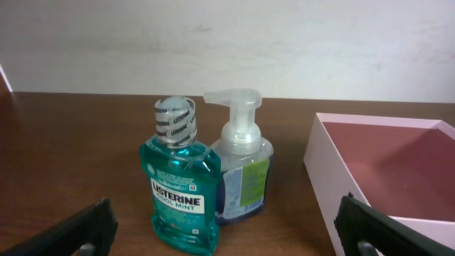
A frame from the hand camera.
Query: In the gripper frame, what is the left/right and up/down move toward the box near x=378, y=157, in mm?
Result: 253 millimeters right, 141 millimeters down
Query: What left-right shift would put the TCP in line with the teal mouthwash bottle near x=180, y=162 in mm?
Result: 37 millimeters left
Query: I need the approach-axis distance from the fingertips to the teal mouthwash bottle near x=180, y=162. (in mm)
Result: 84 millimeters
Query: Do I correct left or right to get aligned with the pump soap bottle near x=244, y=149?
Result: right
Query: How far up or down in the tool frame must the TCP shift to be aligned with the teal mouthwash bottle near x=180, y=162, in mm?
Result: 34 millimeters down
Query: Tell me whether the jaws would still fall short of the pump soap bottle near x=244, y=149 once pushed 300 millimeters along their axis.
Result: no
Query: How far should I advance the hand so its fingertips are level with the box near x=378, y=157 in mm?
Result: 254 millimeters
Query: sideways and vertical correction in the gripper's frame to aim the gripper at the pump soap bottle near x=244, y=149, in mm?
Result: 17 millimeters right, 48 millimeters down
